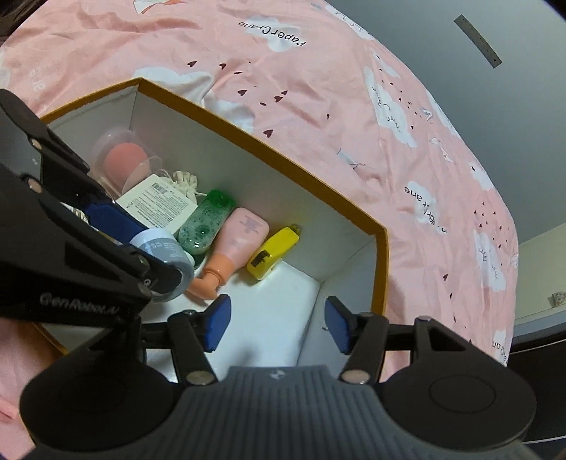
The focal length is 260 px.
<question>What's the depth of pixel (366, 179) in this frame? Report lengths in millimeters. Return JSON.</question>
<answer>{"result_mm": 413}</answer>
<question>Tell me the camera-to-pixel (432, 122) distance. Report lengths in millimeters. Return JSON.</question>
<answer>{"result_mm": 776}</answer>
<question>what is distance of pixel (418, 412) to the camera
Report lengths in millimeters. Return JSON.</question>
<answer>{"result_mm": 39}</answer>
